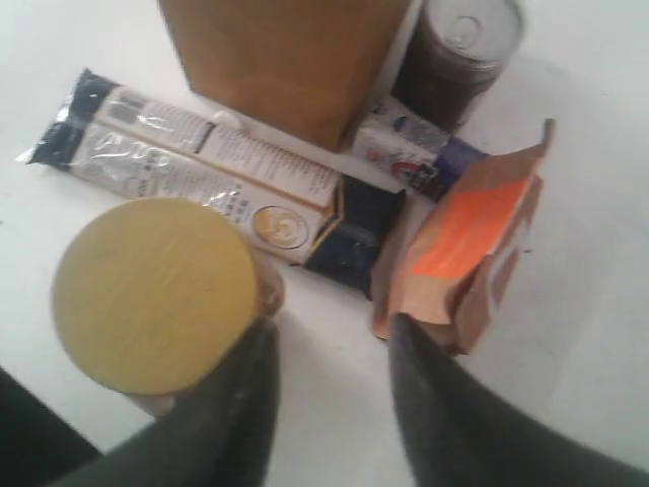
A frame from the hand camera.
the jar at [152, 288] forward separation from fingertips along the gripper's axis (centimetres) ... 10.5
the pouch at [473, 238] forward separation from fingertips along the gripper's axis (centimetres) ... 14.0
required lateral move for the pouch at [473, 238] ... right
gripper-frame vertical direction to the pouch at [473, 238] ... down
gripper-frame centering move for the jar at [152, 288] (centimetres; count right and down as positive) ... -7.9, 3.6
